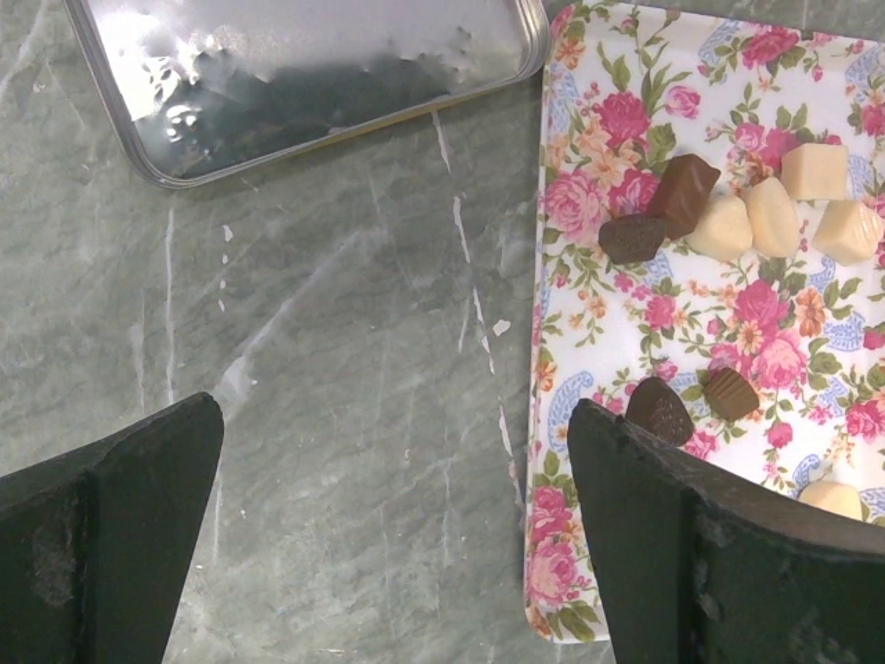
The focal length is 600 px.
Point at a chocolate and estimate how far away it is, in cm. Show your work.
Location: (679, 199)
Opposite edges: (666, 228), (699, 158)
Apparent size = √((699 - 666)² + (228 - 158)²) = 77 px
Physical size ≈ 3.5 cm
Distance from the camera = focal length · physical size / apparent size = 600 · 3.5 / 77 = 27.3 cm
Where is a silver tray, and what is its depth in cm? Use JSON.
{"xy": [239, 82], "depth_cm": 24.7}
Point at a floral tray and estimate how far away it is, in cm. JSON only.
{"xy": [672, 83], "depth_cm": 28.9}
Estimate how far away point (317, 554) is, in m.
0.270
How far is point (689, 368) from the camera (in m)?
0.300
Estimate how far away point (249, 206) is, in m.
0.253
